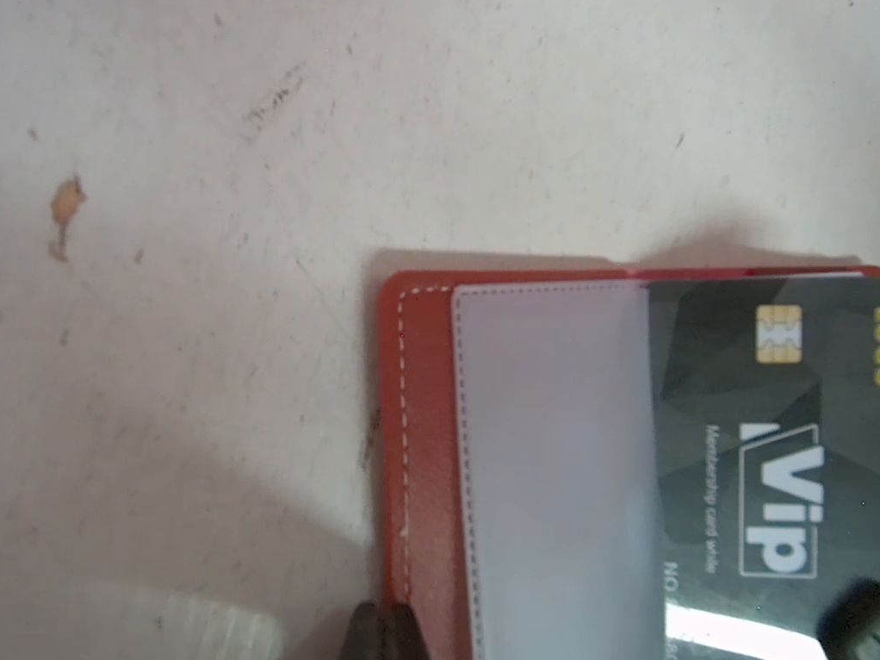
Input: Seen from the camera, is the motion right or left when the hand shifts sideways from where the cloudy sleeve @ (x=552, y=520) is to where the VIP card @ (x=802, y=431) is?
Output: Right
Input: Rotate this picture by 180°. Which side is the cloudy sleeve @ (x=552, y=520) on relative to the VIP card @ (x=802, y=431), right or left?
Output: Right
